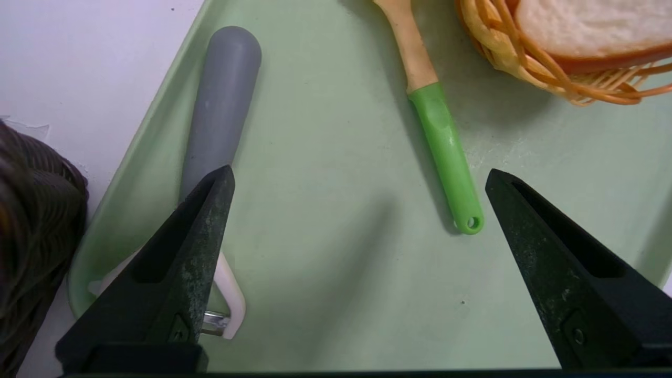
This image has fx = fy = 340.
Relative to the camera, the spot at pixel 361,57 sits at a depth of 6.8 in.
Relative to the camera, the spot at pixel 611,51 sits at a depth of 5.0 in.
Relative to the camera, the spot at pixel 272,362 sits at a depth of 6.8 in.
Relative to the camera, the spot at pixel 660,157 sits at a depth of 7.3 in.
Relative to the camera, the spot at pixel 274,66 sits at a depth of 6.6 in.
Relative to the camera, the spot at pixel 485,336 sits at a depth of 7.1 in.
